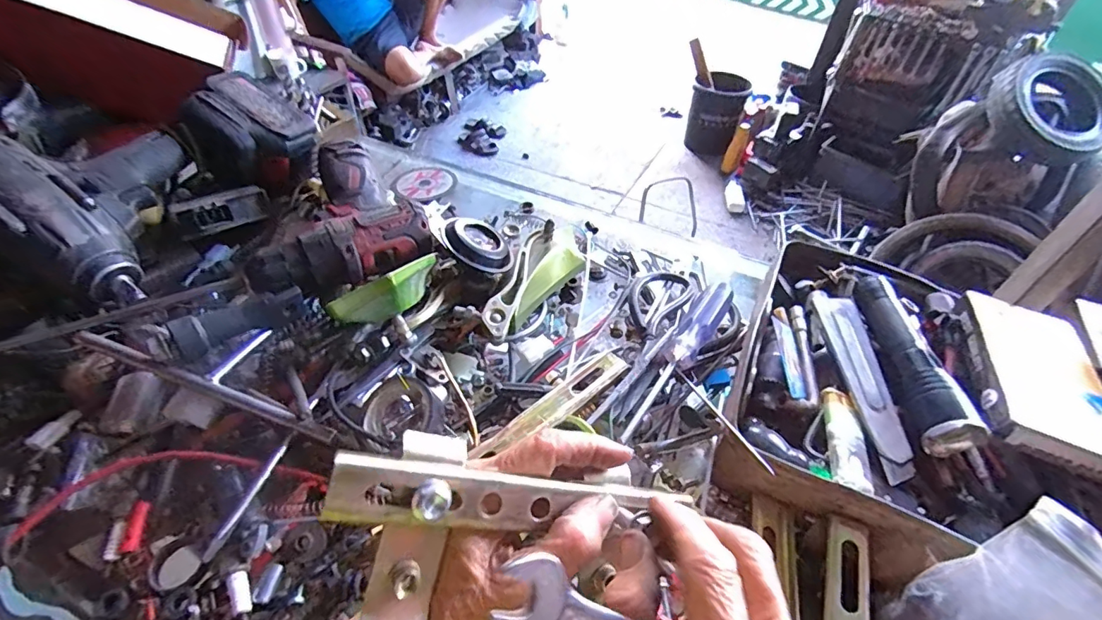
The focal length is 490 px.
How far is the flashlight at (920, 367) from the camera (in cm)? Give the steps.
Edge pixels: (856, 283), (965, 450)
Actual span ≈ 14.3 cm
Span in the image = sqrt((965 - 856)^2 + (450 - 283)^2) = 199 px
Depth = focal length * actual span / span in the image = 490 * 14.3 / 199 = 35.2 cm
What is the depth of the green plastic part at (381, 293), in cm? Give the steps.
Edge pixels: (326, 311), (437, 260)
Actual span ≈ 8.6 cm
Span in the image = sqrt((437 - 326)^2 + (311 - 260)^2) = 122 px
Depth = focal length * actual span / span in the image = 490 * 8.6 / 122 = 34.5 cm
